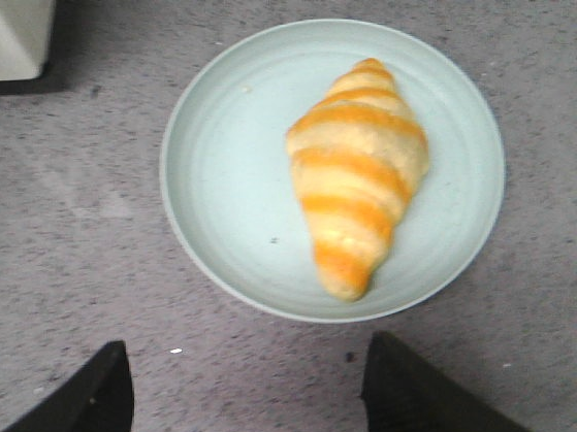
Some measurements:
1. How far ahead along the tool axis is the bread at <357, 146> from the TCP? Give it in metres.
0.178 m.
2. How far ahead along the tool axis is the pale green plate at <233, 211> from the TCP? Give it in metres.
0.204 m.
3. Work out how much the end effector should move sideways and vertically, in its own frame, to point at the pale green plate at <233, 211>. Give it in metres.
Left 0.008 m, then down 0.026 m.
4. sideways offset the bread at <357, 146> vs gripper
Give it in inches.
Right 2.4 in.
